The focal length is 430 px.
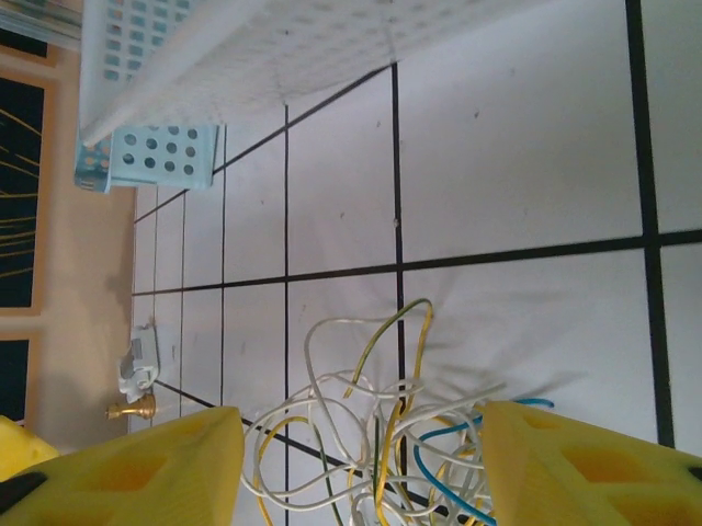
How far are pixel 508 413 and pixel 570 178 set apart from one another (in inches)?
3.61

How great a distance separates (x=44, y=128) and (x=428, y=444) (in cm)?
68.1

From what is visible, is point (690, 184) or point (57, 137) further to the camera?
point (57, 137)

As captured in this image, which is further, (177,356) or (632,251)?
(177,356)

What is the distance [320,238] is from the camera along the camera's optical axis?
9.77 inches

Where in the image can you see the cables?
(384, 427)

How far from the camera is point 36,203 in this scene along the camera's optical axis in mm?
591

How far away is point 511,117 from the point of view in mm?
158

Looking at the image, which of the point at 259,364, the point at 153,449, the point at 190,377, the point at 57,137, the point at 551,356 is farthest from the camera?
the point at 57,137

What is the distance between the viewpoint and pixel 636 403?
12.3 centimetres

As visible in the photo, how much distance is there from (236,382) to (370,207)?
187 millimetres

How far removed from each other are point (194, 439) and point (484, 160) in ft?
0.459

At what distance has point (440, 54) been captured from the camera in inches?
7.27

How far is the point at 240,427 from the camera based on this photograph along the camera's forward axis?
92 millimetres

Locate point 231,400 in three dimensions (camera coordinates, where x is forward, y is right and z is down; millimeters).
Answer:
(331, -91, 102)

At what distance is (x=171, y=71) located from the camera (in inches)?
5.26

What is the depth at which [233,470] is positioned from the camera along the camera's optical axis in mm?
87

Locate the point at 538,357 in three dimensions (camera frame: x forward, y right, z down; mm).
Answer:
(146, 63, 31)
